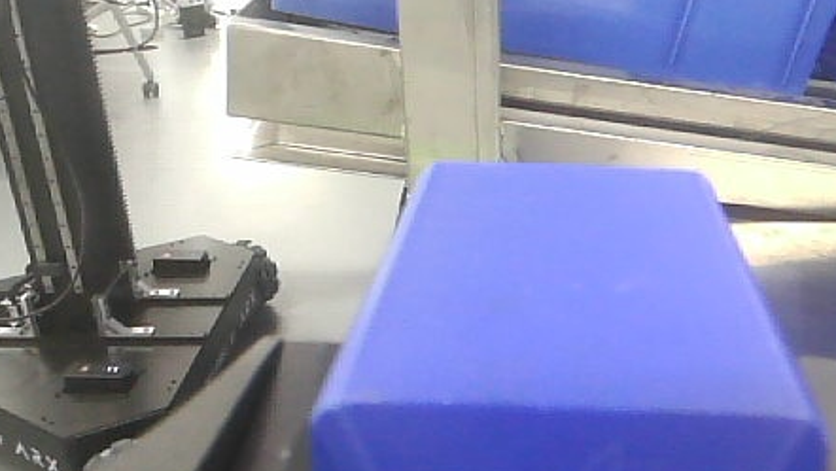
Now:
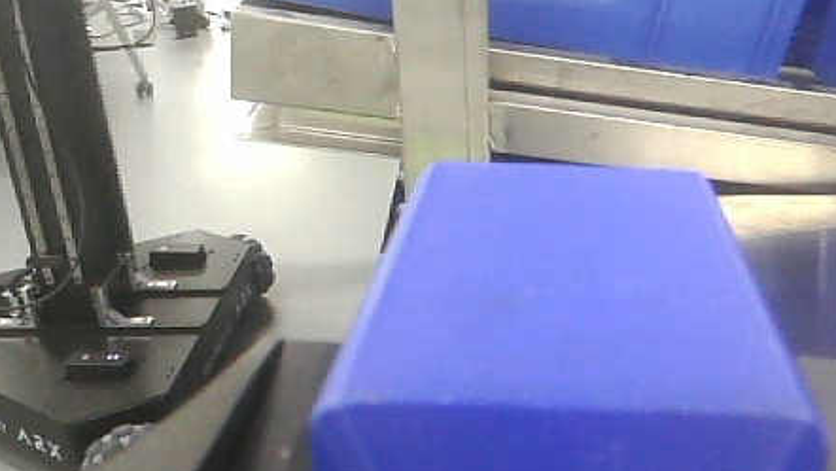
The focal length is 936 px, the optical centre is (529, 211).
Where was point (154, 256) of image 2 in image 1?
[156, 263]
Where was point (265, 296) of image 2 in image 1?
[270, 303]
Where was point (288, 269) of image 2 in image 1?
[293, 277]
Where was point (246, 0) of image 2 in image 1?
[244, 11]
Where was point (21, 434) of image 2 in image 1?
[19, 447]
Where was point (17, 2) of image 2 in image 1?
[16, 5]
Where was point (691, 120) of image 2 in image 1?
[714, 140]
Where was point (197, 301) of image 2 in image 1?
[200, 310]
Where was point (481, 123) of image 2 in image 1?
[491, 143]
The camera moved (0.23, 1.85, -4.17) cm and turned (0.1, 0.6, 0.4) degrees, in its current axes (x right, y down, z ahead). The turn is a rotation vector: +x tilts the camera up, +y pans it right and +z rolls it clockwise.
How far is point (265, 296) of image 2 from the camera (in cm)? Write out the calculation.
In image 1: (270, 303)
Lens distortion: small
With the camera's turn undone = (270, 303) rotated by (-0.1, -0.6, -0.4) degrees = (260, 307)
Disparity in y = 307 − 296 = 11 px
Pixels from centre = 307 − 211 = 96 px
Depth = (focal length × move down − pixels from centre × move ahead) / disparity = (936 × 1.85 − 96 × (-4.17)) / 11 = (1731.6 − (-400.32)) / 11 = 2131.92 / 11 = 193.8 cm
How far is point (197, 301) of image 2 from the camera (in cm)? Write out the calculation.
In image 1: (200, 310)
Lens distortion: small
With the camera's turn undone = (200, 310) rotated by (-0.1, -0.6, -0.4) degrees = (190, 314)
Disparity in y = 314 − 301 = 13 px
Pixels from centre = 314 − 211 = 103 px
Depth = (focal length × move down − pixels from centre × move ahead) / disparity = (936 × 1.85 − 103 × (-4.17)) / 13 = (1731.6 − (-429.51)) / 13 = 2161.11 / 13 = 166.2 cm
